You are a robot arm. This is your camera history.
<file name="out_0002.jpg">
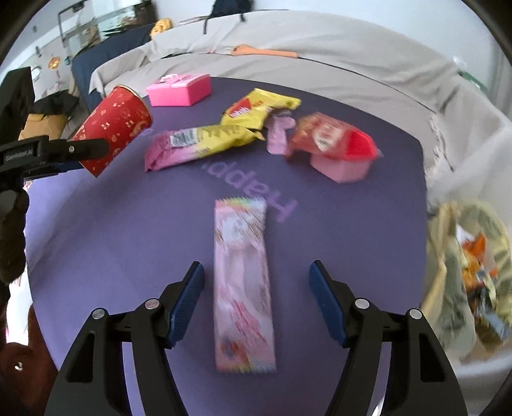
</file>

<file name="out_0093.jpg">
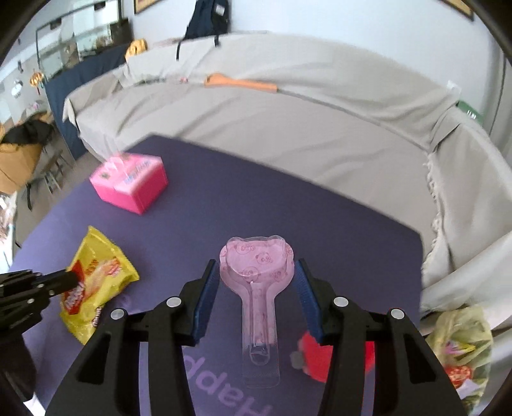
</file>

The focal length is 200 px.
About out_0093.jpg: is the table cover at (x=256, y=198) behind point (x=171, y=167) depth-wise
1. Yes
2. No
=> 2
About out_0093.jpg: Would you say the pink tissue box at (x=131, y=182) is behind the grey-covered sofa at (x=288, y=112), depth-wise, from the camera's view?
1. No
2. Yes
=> 1
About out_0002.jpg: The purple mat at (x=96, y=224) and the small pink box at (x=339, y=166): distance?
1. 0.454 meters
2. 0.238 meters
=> 2
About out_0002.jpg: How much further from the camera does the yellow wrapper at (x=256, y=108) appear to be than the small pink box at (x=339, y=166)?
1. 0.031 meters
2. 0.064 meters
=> 2
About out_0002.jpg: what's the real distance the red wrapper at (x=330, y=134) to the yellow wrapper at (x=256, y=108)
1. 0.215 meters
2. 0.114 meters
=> 2
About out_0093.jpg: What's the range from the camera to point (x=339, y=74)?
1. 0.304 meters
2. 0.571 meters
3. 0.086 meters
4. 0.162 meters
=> 2
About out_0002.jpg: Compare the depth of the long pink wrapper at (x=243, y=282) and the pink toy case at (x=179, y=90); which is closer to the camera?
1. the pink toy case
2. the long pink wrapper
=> 2
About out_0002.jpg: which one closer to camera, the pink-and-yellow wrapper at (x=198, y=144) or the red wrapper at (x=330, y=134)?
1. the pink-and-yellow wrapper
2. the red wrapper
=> 2
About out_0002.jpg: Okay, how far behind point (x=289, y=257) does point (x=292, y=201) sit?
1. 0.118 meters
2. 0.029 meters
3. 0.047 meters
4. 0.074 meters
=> 2
